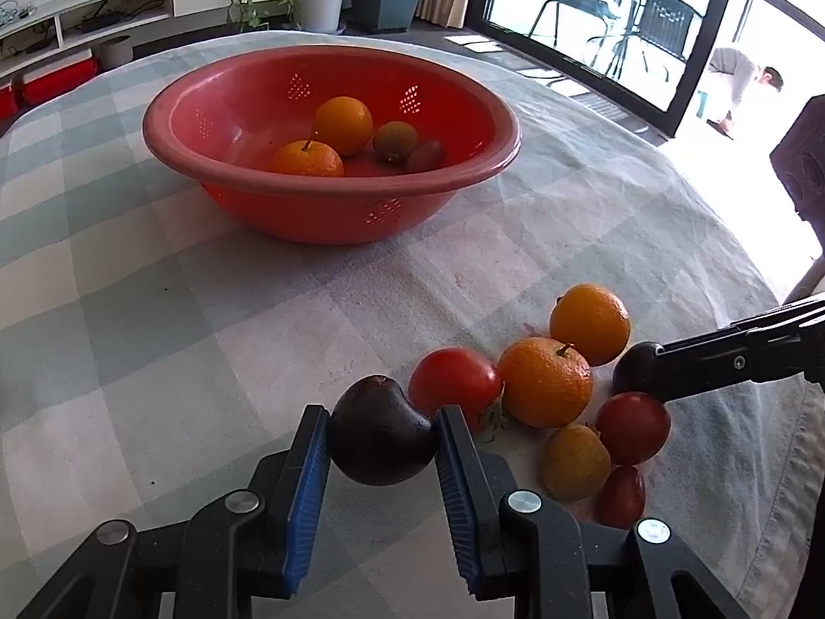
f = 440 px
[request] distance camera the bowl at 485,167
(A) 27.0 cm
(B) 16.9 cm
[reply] B
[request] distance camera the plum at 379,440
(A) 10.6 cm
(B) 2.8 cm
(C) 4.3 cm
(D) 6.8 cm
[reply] A
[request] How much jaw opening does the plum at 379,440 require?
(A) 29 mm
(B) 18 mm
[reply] A
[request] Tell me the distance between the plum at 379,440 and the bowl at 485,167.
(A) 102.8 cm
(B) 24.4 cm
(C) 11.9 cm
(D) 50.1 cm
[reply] C
